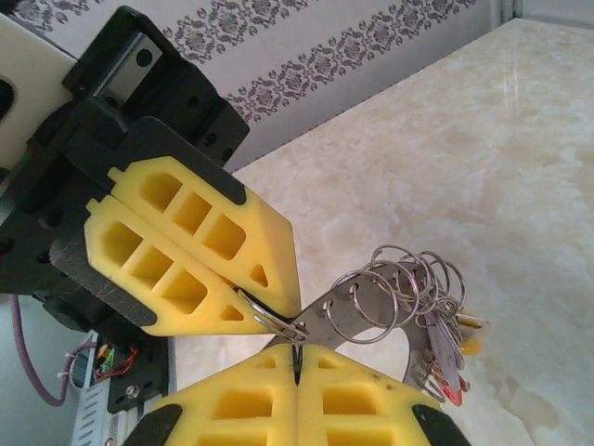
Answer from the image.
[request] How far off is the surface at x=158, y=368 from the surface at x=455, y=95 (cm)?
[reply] 55.1
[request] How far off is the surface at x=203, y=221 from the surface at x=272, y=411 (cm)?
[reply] 5.8
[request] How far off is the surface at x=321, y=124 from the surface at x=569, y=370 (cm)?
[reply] 50.5
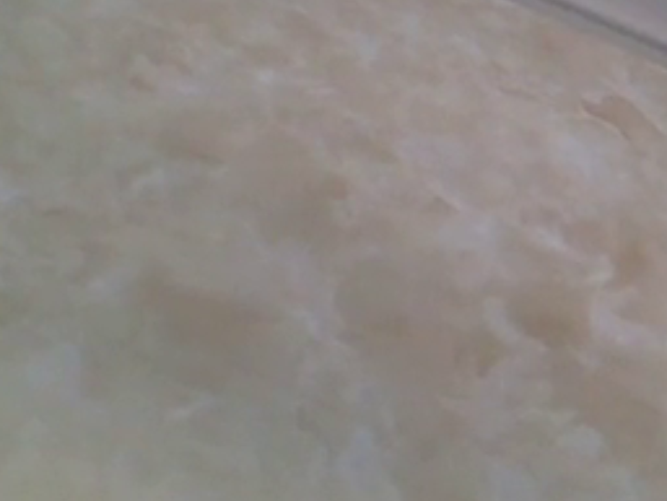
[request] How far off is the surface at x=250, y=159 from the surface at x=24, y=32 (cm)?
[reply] 11.8
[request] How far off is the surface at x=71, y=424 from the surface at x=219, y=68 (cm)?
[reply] 19.1
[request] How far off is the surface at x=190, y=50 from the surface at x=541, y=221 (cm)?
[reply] 18.2
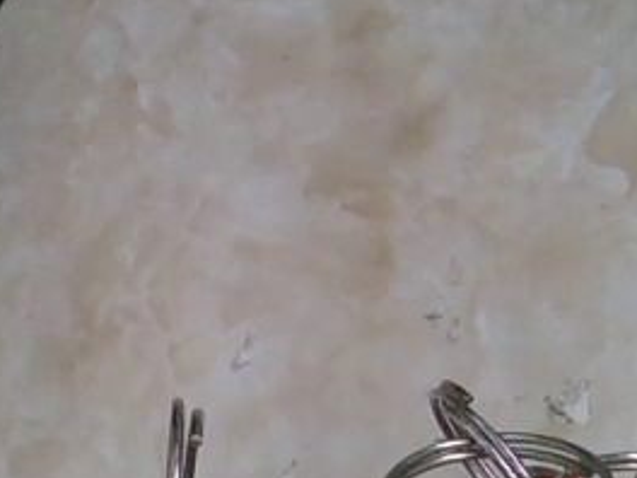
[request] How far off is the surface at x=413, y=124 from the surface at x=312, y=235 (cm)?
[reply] 6.5
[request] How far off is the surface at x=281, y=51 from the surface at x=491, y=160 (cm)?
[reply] 11.7
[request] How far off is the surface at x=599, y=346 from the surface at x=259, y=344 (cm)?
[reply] 11.8
